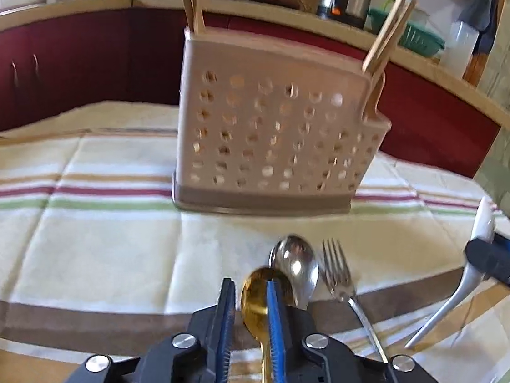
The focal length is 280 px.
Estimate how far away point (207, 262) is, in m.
0.210
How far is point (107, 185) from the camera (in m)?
0.248
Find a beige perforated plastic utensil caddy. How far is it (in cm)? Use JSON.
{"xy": [275, 135], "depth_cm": 20.6}
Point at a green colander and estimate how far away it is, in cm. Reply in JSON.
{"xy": [419, 40], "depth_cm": 63.4}
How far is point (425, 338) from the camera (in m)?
0.190
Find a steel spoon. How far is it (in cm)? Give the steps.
Location: (293, 256)
Opposite edges: (281, 240), (313, 291)
Size in pixels = √((313 - 281)² + (291 - 240)²) = 60 px
Real size ≈ 4.6 cm
Distance = focal length · real size / size in pixels = 280 · 4.6 / 60 = 21.5 cm
